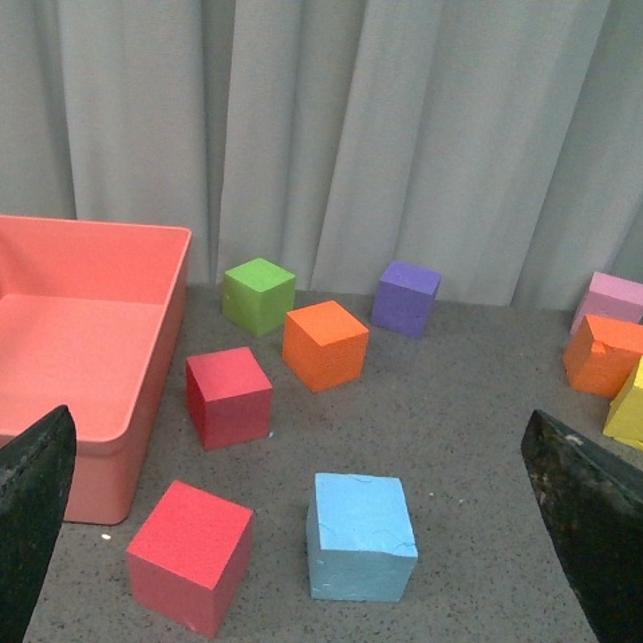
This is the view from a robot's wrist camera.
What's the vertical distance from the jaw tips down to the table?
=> 27.6 cm
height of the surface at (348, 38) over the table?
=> 29.8 cm
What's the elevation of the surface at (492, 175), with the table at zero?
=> 17.1 cm
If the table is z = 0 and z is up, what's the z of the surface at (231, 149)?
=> 18.2 cm
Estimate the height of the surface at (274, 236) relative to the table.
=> 7.4 cm
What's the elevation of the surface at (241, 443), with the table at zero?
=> 0.0 cm
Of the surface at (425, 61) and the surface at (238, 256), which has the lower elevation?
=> the surface at (238, 256)
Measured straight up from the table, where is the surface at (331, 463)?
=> 0.0 cm
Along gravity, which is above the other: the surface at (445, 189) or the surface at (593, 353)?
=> the surface at (445, 189)
